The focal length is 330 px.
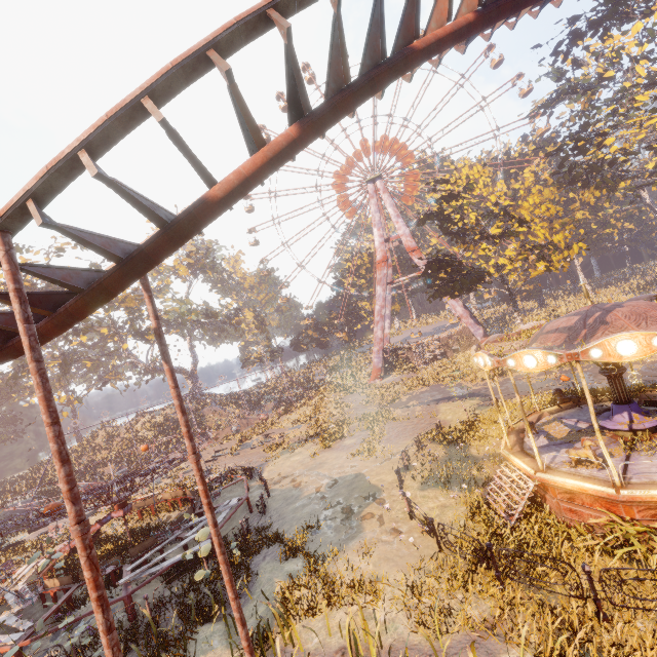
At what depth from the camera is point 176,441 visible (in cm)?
4112

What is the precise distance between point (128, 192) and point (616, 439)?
47.8ft

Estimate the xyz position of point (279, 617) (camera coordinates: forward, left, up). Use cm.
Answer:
(927, 138, -816)

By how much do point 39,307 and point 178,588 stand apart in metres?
11.2

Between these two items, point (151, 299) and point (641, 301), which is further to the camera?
point (641, 301)

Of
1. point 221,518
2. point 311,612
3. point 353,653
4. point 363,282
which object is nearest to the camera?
point 353,653

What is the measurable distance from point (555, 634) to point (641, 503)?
12.4 feet

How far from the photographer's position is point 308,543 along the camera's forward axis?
12.4 meters

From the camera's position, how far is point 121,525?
774 inches

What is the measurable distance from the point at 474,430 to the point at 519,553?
9.18 m

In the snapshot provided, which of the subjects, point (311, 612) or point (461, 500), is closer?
point (311, 612)

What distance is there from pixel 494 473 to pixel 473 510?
3124mm

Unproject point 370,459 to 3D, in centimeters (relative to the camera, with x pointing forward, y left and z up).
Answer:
(1844, -233, -735)

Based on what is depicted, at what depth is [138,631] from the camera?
10.4 meters

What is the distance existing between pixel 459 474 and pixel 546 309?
51706mm

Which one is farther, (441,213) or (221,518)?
(441,213)

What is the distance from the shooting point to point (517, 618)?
7.45 meters

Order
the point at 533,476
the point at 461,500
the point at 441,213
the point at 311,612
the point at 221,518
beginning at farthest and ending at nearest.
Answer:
the point at 441,213 → the point at 221,518 → the point at 461,500 → the point at 533,476 → the point at 311,612

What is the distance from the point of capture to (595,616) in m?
7.09

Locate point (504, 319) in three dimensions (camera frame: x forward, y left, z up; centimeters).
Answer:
(5994, -3212, 159)

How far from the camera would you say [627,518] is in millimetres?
7973

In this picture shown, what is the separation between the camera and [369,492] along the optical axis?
1433 centimetres

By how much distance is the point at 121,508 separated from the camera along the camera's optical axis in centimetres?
1602
